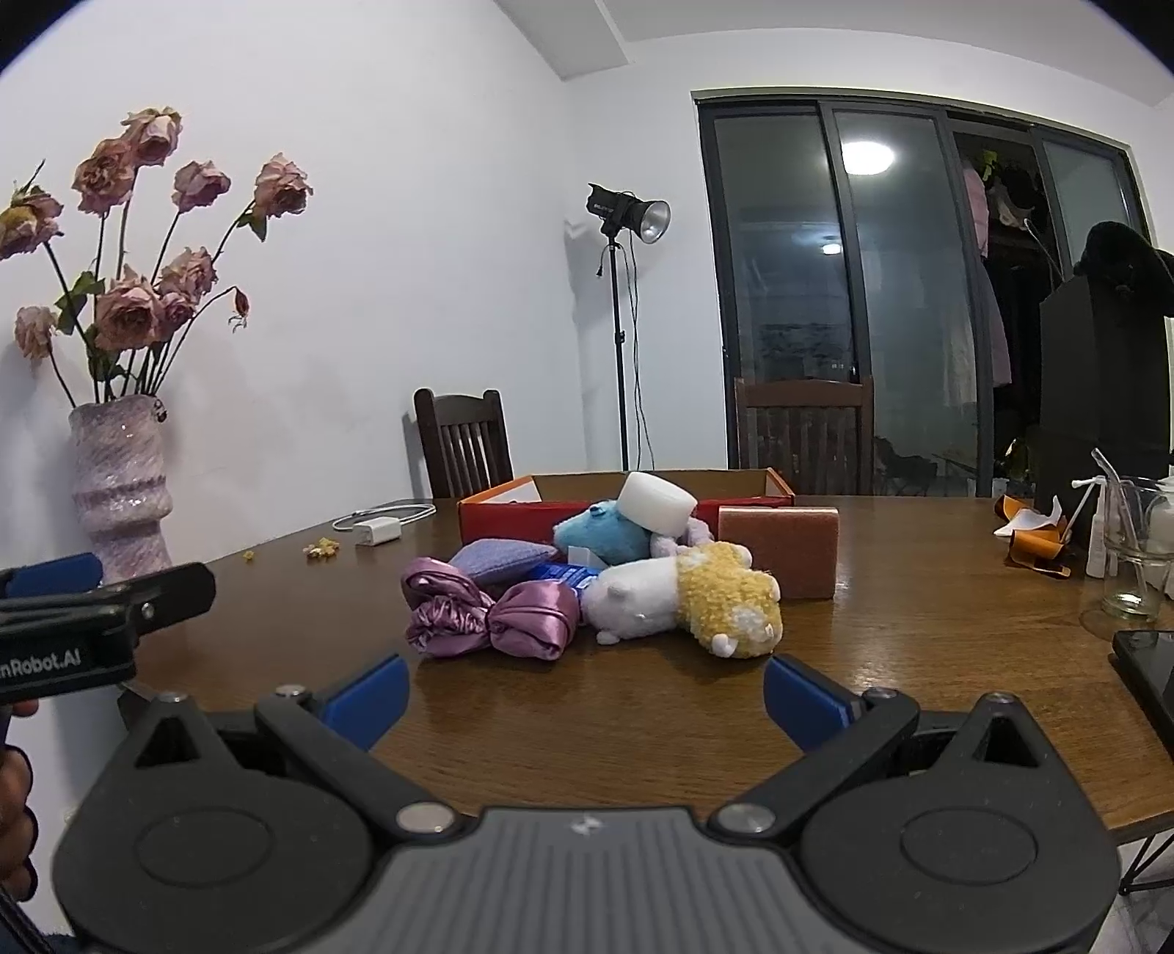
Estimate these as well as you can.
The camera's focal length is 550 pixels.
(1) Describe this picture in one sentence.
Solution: A black gripper with blue pads faces a wooden table holding a pile of soft toys and other small items, with a vase of flowers to the left and a lamp on a stand behind.
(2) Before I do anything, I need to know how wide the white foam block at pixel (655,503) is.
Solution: 2.3 inches.
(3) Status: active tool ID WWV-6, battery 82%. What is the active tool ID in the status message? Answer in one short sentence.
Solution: The active tool ID is WWV-6.
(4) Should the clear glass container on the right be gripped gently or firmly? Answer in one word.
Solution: Gently
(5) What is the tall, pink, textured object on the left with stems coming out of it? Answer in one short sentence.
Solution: It is a vase holding pink flowers.
